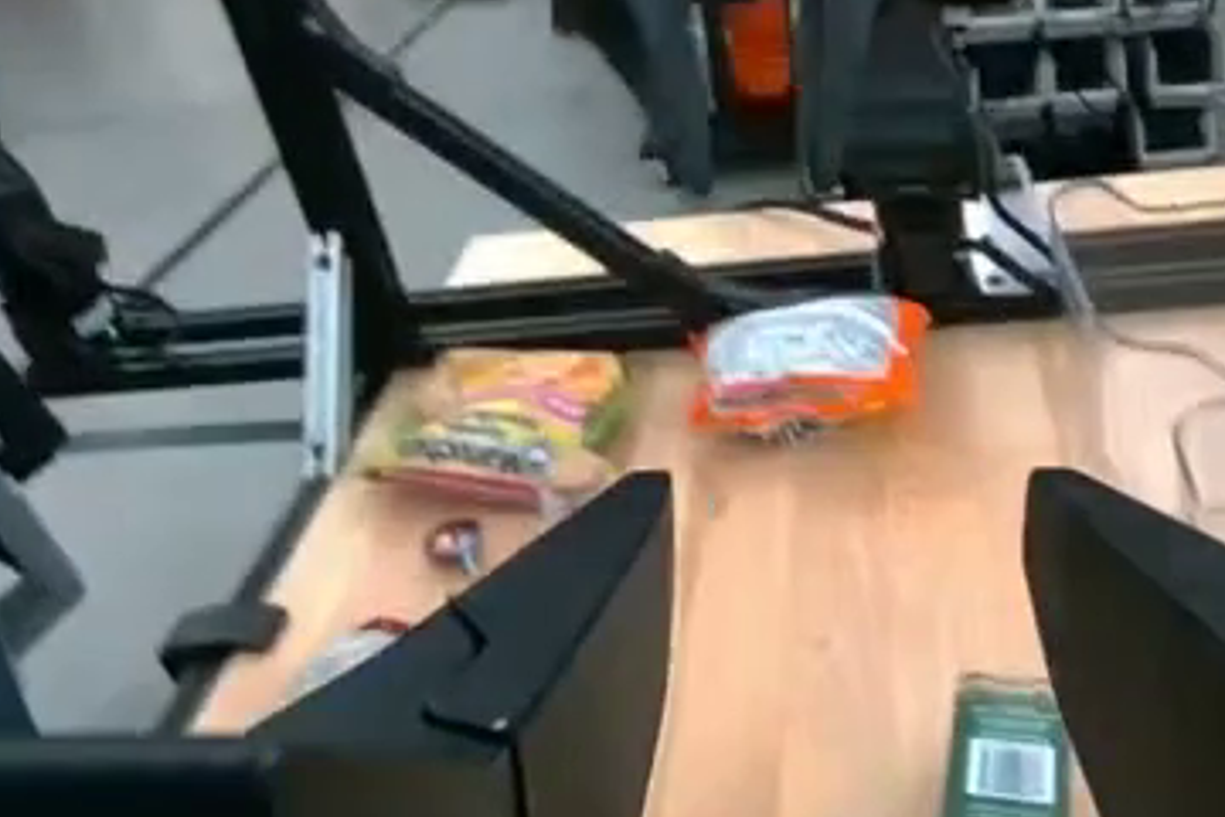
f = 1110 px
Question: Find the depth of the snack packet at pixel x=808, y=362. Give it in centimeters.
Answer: 60.9 cm

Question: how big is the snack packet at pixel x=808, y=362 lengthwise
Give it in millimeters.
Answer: 129 mm

